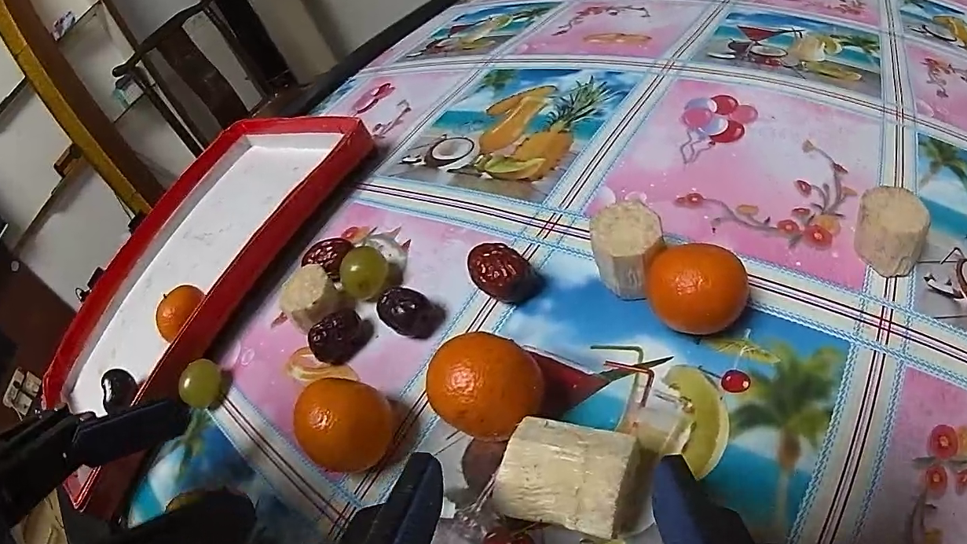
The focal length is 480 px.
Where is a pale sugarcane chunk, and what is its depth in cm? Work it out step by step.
Location: (564, 474)
Endpoints: (559, 525), (578, 425)
Span in the image = √((578 - 559)² + (525 - 425)²) = 102 px
Actual span ≈ 2.8 cm
Distance = focal length × actual span / span in the image = 480 × 2.8 / 102 = 13.2 cm
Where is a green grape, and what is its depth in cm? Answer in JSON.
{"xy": [364, 269], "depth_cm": 20.5}
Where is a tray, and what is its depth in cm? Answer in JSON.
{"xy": [237, 204], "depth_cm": 31.0}
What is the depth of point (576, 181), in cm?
22.4
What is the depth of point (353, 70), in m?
0.428
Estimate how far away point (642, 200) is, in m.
0.206
